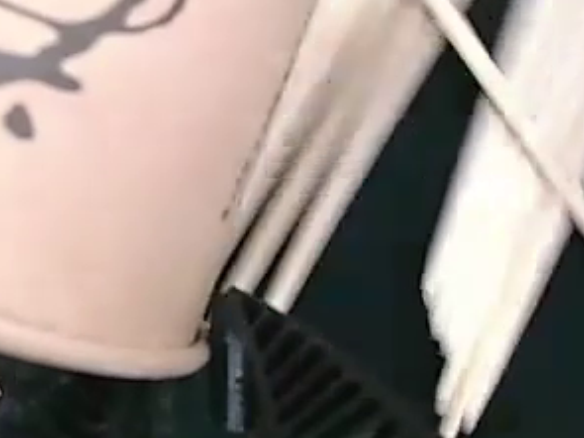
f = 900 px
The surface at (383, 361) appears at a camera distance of 27 cm.
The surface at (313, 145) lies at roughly 24 cm from the camera.
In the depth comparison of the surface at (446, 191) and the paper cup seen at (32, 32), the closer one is the paper cup seen at (32, 32).
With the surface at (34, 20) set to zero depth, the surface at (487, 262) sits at 17 cm.
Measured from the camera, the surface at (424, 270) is 26 cm away.
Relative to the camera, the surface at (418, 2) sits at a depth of 23 cm.
